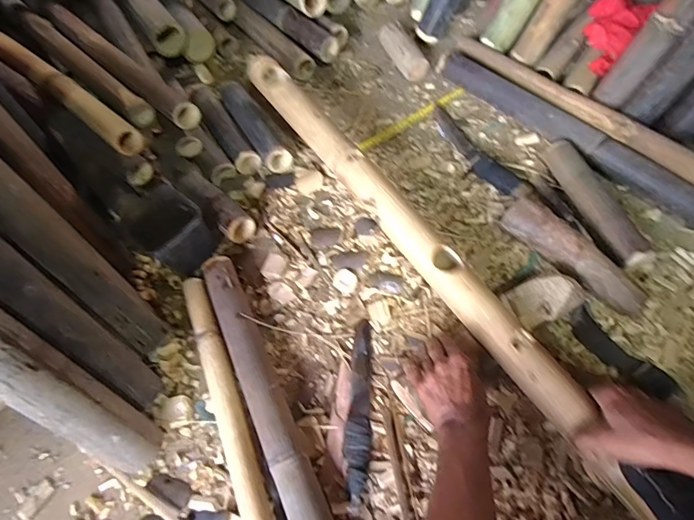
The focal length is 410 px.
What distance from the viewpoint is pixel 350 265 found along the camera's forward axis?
746 mm

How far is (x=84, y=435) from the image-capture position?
0.531 metres

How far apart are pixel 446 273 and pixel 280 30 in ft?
2.403

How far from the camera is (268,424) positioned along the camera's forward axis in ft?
1.935

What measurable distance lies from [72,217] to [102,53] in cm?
38.0

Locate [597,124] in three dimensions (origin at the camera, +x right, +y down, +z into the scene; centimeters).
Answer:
(47.4, -25.7, 77.5)

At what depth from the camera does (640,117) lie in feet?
2.484

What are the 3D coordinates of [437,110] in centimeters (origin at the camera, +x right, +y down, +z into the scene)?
(19.9, -32.6, 89.6)

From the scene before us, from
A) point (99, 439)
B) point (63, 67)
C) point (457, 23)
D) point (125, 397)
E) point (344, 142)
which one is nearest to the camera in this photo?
point (99, 439)

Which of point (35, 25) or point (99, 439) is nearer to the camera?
point (99, 439)

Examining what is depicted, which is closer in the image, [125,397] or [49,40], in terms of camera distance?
[125,397]

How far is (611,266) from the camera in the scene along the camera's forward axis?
658 millimetres

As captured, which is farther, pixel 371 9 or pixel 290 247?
pixel 371 9

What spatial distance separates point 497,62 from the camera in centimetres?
89.4

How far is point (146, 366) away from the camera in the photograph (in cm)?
65.7

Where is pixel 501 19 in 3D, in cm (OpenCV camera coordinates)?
(33.6, -52.4, 89.1)

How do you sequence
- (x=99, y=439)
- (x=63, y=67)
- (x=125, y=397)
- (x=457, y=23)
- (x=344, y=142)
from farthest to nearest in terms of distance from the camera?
1. (x=457, y=23)
2. (x=63, y=67)
3. (x=344, y=142)
4. (x=125, y=397)
5. (x=99, y=439)

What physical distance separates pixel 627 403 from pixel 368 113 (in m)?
0.718

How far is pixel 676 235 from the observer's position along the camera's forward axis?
2.375 ft

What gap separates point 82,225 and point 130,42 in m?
0.468

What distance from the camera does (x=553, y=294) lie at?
25.32 inches

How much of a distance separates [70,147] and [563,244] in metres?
0.899

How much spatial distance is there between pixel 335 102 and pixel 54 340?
0.712 m
